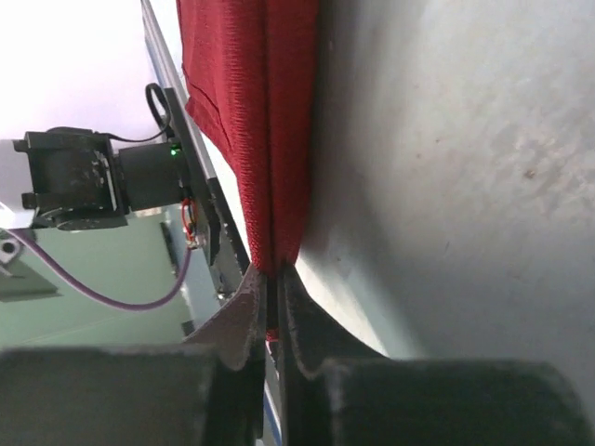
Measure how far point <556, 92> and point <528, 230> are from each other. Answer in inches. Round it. 1
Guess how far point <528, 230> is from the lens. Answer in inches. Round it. 3
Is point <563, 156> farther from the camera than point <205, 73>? no
